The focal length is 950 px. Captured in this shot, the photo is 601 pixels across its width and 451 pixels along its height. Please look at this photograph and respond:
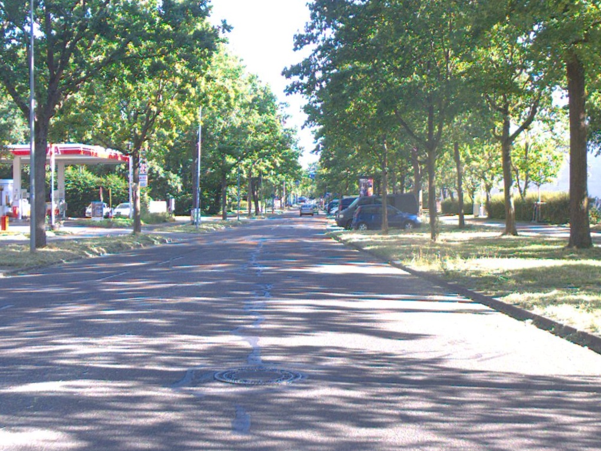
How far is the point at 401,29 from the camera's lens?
30.2 meters

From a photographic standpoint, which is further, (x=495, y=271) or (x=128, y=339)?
(x=495, y=271)

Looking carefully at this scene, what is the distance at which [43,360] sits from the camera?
932 centimetres

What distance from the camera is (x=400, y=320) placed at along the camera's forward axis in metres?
12.7

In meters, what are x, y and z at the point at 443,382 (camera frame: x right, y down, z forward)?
(1.24, 1.30, 8.30)

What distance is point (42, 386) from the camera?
8.06 meters

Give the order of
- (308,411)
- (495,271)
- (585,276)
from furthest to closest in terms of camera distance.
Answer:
(495,271) → (585,276) → (308,411)

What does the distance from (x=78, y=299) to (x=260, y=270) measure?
6.28 meters

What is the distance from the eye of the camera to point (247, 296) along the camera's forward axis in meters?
15.7

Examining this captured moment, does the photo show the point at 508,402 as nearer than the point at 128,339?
Yes

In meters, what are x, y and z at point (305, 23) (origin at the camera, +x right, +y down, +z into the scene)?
(0.17, -6.84, 33.81)

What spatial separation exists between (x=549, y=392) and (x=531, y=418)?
3.31 ft

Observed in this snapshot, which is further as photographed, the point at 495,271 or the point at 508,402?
the point at 495,271

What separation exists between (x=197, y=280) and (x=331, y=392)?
1127 centimetres

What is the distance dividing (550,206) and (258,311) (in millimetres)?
49105

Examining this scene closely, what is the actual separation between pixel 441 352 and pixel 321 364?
1686 mm

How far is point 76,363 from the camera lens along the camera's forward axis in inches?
357

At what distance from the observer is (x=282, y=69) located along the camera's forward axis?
3557 cm

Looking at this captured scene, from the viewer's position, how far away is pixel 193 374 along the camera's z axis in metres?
8.45

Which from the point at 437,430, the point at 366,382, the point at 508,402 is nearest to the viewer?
the point at 437,430

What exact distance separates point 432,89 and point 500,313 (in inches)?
700

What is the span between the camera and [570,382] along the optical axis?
27.8 ft

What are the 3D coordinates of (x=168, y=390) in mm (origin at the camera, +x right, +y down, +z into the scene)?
(-1073, 1283, 7812)
